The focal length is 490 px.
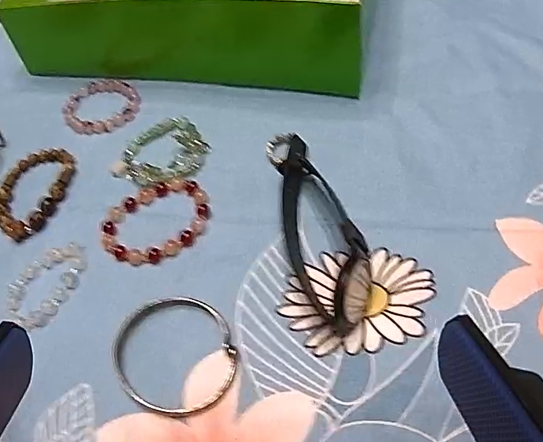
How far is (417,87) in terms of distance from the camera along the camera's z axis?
307 mm

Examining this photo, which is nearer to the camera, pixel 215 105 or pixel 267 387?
pixel 267 387

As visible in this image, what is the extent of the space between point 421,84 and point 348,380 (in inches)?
7.89

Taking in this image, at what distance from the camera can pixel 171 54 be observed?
1.013 feet

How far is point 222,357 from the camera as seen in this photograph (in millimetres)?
225

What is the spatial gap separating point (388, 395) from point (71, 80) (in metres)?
0.318

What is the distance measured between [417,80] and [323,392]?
212mm

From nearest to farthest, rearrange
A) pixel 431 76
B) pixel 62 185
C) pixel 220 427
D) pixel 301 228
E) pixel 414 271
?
pixel 220 427, pixel 414 271, pixel 301 228, pixel 62 185, pixel 431 76

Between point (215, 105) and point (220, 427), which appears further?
point (215, 105)

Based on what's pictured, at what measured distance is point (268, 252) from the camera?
0.831 feet

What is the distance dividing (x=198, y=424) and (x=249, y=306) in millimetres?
63

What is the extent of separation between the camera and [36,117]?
0.332m

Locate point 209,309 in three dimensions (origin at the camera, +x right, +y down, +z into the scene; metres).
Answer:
(-0.030, 0.043, 0.235)

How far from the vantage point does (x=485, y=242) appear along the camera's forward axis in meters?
0.242

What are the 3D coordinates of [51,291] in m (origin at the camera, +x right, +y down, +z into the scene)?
(-0.122, 0.041, 0.251)

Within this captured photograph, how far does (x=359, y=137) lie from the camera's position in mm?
288

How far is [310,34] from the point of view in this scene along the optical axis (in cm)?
26.9
